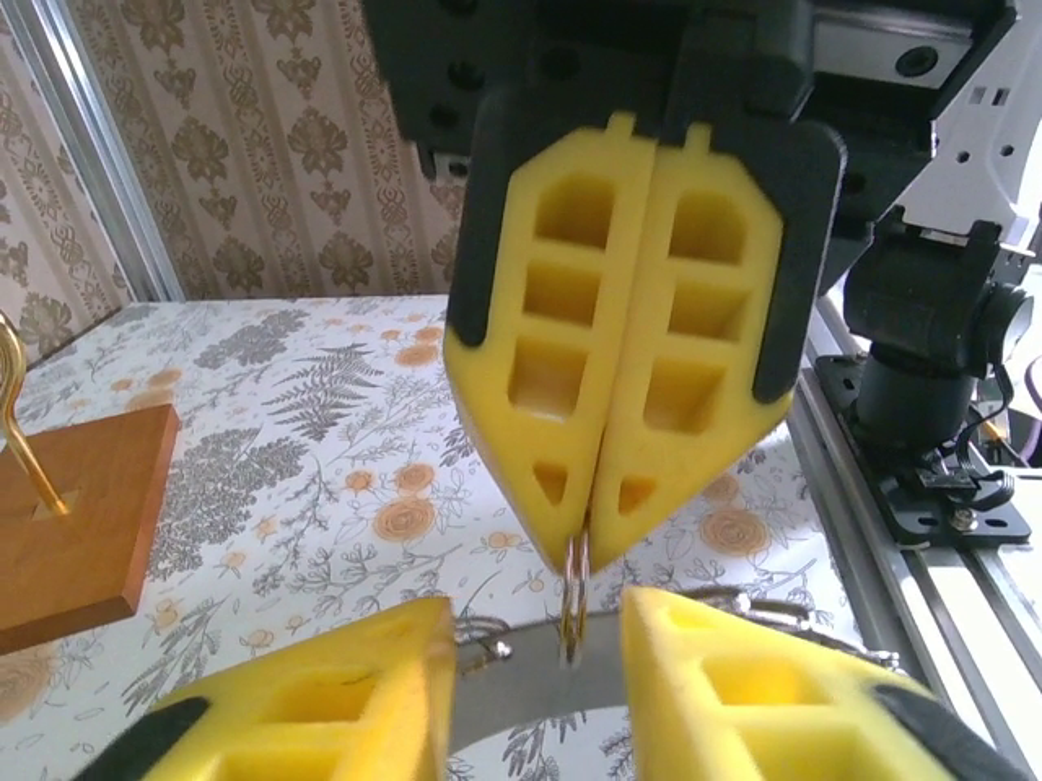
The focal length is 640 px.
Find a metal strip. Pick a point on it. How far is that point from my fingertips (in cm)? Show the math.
Where the fingertips would meet: at (538, 623), depth ~ 9.4 cm
Metal strip: at (91, 117), depth ~ 68.3 cm
Ahead = object depth - fingertip depth = 68.3 - 9.4 = 58.9 cm
Right of the fingertips ~ -47.5 cm
Down from the fingertips ~ -33.2 cm
Straight-line distance = sqrt(ahead**2 + right**2 + down**2) = sqrt(58.9**2 + (-47.5)**2 + (-33.2)**2) = 82.6 cm
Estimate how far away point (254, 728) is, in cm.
6.0
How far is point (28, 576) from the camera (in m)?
0.365
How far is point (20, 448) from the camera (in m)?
0.391
